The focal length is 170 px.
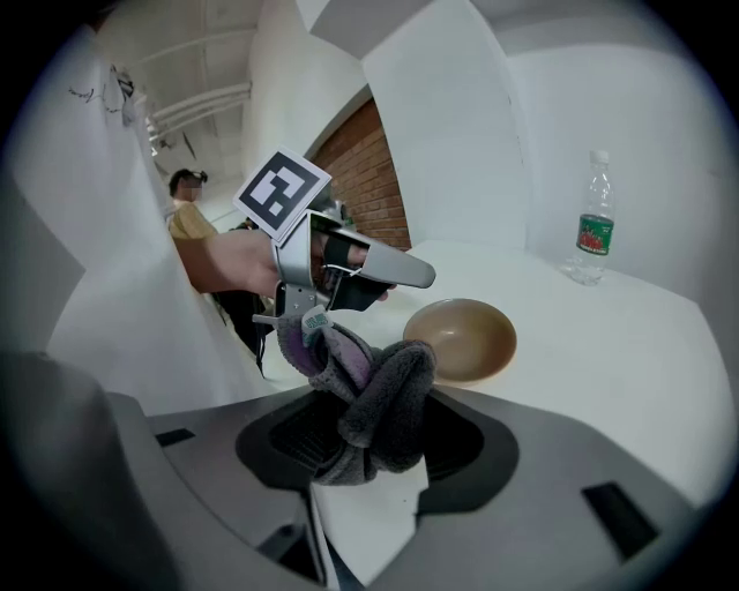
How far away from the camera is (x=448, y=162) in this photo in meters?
0.38

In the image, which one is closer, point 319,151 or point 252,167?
point 319,151

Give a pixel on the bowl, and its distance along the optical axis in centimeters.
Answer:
(462, 338), 19.9 centimeters

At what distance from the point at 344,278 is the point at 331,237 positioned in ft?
0.14

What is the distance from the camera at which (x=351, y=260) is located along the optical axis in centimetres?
14.4

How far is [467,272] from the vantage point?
1.119 feet

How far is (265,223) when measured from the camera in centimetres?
11.3

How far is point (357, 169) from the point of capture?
0.88 metres

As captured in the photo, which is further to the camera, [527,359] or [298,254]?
[527,359]

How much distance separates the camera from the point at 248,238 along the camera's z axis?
138 mm

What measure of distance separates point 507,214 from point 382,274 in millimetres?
415

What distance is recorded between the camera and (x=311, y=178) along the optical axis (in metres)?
0.11

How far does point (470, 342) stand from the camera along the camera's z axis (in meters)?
0.19

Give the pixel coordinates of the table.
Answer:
[612, 348]

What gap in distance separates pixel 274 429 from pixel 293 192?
0.14 meters

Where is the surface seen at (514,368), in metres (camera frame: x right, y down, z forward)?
(0.154, 0.080, 0.154)

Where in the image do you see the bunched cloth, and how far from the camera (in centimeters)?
(375, 398), 8.2 centimeters

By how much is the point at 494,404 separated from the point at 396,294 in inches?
11.28

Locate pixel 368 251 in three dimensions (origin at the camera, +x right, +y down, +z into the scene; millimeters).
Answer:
(-4, -37, 138)

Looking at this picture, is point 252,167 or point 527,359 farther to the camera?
point 252,167
